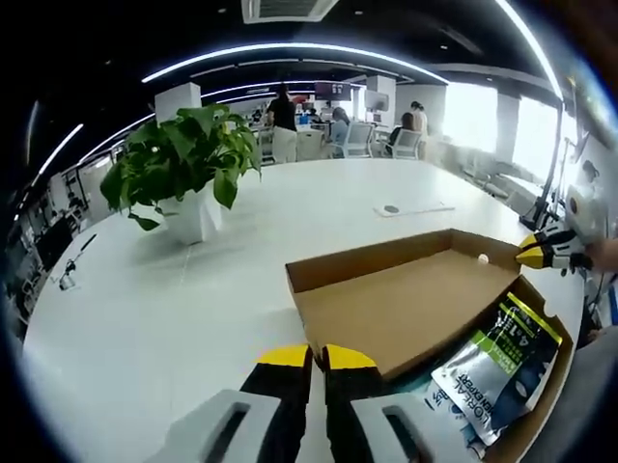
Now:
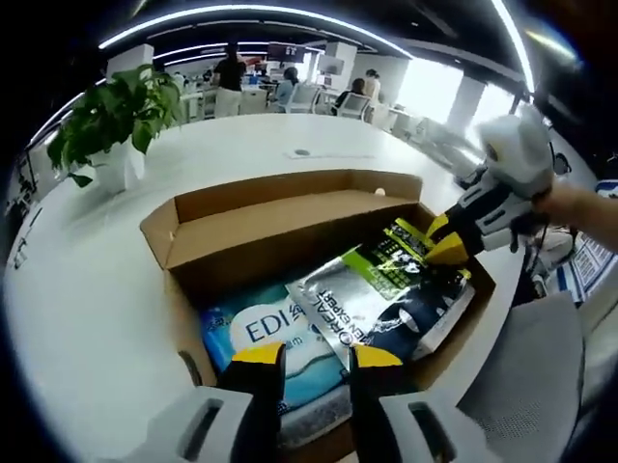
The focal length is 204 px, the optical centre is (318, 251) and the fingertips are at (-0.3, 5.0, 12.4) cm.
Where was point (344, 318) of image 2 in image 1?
[478, 396]
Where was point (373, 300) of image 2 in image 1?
[498, 377]
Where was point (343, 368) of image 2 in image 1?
[471, 435]
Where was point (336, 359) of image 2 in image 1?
[471, 429]
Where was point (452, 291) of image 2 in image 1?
[549, 356]
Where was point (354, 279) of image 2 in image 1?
[485, 360]
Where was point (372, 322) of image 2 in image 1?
[497, 395]
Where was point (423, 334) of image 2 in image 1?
[528, 397]
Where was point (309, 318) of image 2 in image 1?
[451, 400]
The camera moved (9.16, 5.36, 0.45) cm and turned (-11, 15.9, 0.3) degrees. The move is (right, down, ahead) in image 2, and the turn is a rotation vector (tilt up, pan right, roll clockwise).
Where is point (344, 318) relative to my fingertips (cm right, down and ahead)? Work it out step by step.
Match in image 1: (478, 396)
Lens distortion: too large to triangulate
Estimated depth ≈ 16.6 cm
Right of the camera ≈ 2.2 cm
Down from the camera ≈ 5.7 cm
From the fingertips = (right, down, depth) - fingertips = (2.2, 5.7, 16.6) - (-0.3, 5.0, 12.4) = (2.5, 0.7, 4.2) cm
Between the fingers? no
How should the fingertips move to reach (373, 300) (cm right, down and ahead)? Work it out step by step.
Match in image 1: (498, 377)
Lens distortion: too large to triangulate
Estimated depth ≈ 17.2 cm
Right of the camera ≈ 4.8 cm
Down from the camera ≈ 4.3 cm
From the fingertips = (right, down, depth) - fingertips = (4.8, 4.3, 17.2) - (-0.3, 5.0, 12.4) = (5.1, -0.7, 4.8) cm
Between the fingers? no
